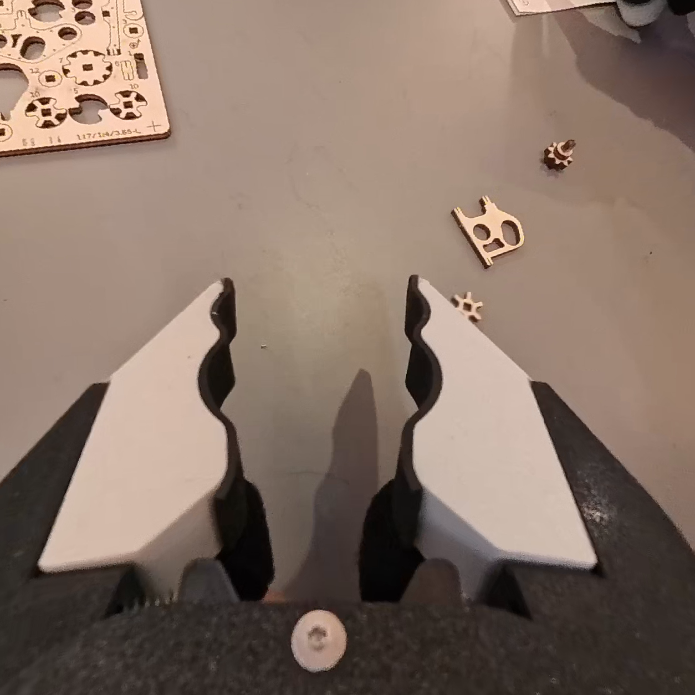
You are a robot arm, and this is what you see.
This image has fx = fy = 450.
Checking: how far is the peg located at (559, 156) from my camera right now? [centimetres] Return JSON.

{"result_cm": 23.6}

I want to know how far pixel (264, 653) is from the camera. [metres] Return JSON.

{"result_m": 0.050}

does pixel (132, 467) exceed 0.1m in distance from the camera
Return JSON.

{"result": false}

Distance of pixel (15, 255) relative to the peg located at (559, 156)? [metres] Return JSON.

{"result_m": 0.259}

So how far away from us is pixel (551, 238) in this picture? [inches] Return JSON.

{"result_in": 9.0}

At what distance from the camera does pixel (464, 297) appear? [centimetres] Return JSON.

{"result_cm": 20.8}

